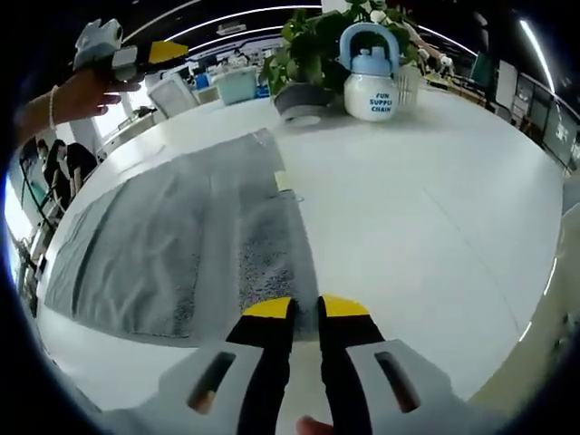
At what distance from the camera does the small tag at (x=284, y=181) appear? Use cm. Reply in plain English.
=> The camera's distance to the small tag at (x=284, y=181) comes out to 22 cm.
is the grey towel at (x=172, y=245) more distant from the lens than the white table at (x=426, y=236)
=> Yep.
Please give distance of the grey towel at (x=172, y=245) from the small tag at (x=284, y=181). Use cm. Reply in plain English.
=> The estimated distance from the small tag at (x=284, y=181) to the grey towel at (x=172, y=245) is 15 cm.
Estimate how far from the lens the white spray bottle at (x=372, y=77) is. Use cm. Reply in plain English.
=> In camera coordinates, the white spray bottle at (x=372, y=77) has a depth of 26 cm.
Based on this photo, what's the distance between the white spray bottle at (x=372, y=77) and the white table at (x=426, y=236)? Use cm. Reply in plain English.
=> Between the white spray bottle at (x=372, y=77) and the white table at (x=426, y=236), the distance is 29 cm.
